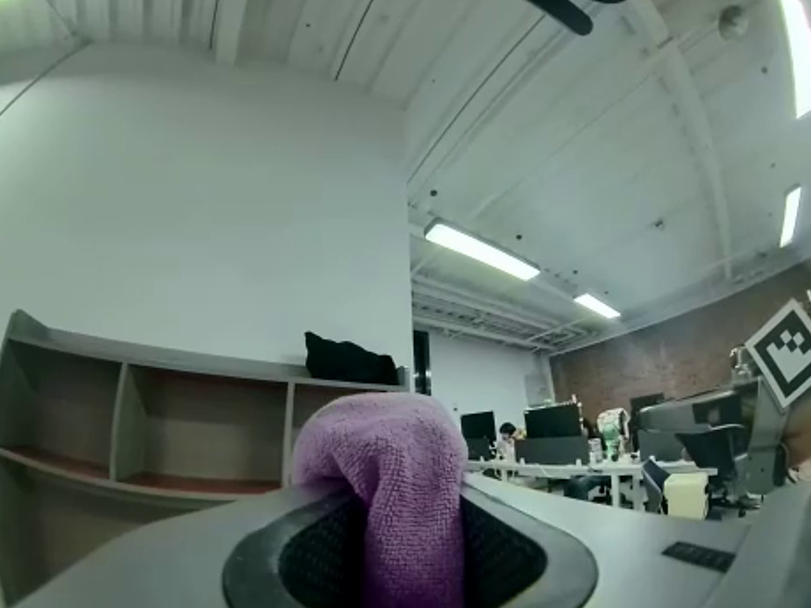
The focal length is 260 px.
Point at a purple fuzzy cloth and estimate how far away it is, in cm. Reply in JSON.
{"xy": [396, 448], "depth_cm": 8.2}
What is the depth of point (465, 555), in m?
0.08
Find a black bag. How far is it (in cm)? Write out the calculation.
Position in the image: (329, 359)
Endpoints: (308, 355), (394, 363)
Apparent size = sqrt((394 - 308)^2 + (363 - 355)^2) = 86 px
Real size ≈ 20.5 cm
Distance from the camera = focal length * real size / apparent size = 260 * 20.5 / 86 = 62.0 cm
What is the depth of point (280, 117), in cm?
83.3
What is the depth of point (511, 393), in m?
4.85
